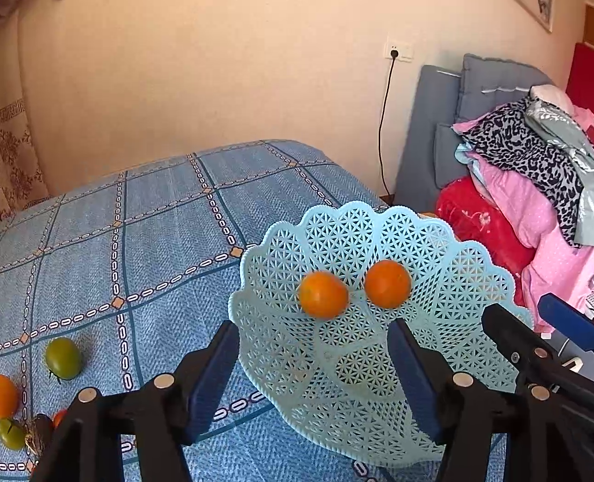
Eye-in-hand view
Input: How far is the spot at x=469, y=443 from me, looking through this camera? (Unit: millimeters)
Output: 44
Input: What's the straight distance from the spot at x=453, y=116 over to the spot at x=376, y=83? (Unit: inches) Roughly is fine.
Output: 18
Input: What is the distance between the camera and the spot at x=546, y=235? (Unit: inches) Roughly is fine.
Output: 30
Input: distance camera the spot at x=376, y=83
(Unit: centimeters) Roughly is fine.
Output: 112
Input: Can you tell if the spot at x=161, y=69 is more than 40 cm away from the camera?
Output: Yep
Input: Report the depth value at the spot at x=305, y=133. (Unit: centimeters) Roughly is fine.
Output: 116
